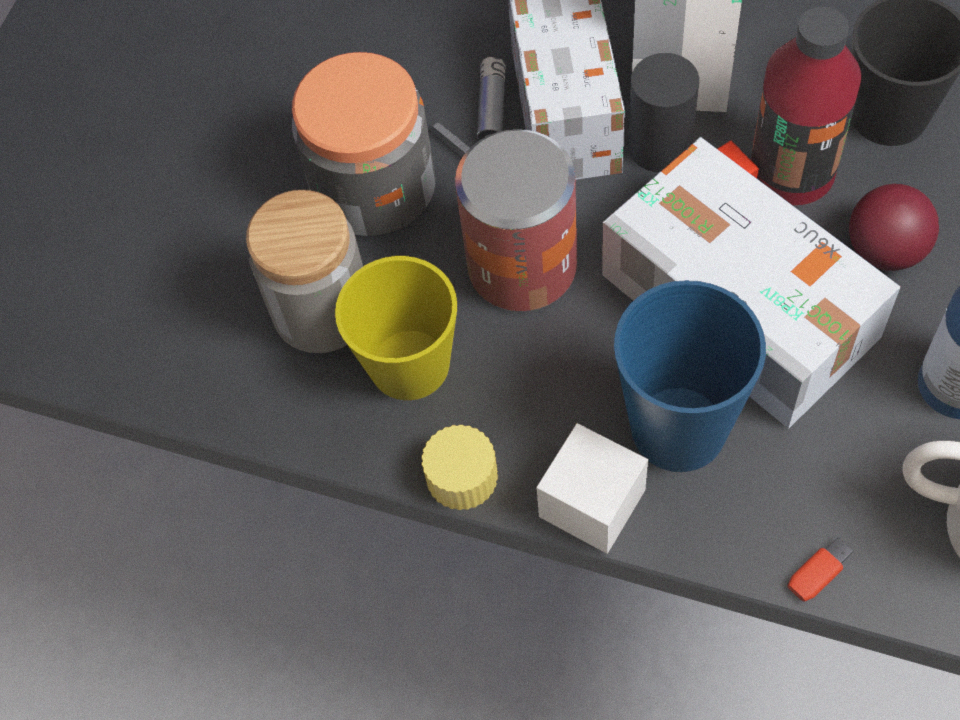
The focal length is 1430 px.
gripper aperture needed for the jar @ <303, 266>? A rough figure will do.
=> ~0.07 meters
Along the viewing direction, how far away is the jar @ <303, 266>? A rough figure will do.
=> ~0.87 meters
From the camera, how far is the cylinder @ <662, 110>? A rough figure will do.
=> ~0.94 meters
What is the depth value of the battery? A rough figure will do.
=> ~1.02 meters
